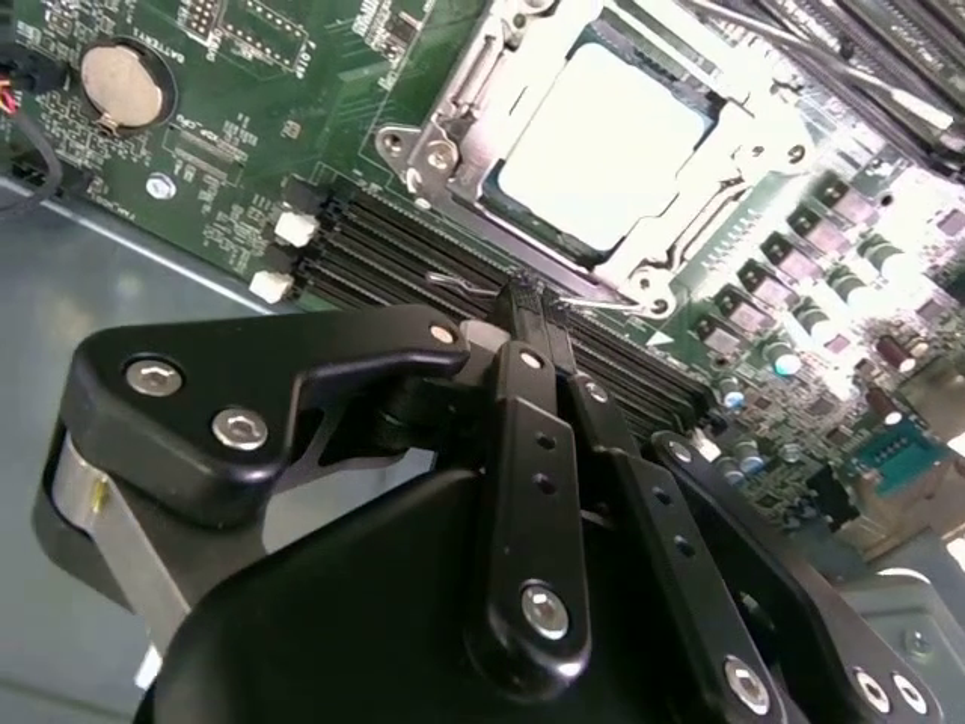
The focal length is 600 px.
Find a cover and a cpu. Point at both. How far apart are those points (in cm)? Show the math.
Cover: at (460, 98), depth ≈ 15.1 cm
Cpu: at (603, 144), depth ≈ 15.4 cm
Gap across the image ≈ 3.8 cm
Depth gap = 15.4 - 15.1 = 0.3 cm
Straight-line distance = sqrt(gap across the image^2 + depth gap^2) = sqrt(3.8^2 + 0.3^2) = 3.8 cm
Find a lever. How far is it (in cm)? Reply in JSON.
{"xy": [611, 309], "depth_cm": 19.0}
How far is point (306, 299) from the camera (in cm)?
18.9
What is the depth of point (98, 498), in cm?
7.2
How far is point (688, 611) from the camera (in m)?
0.07
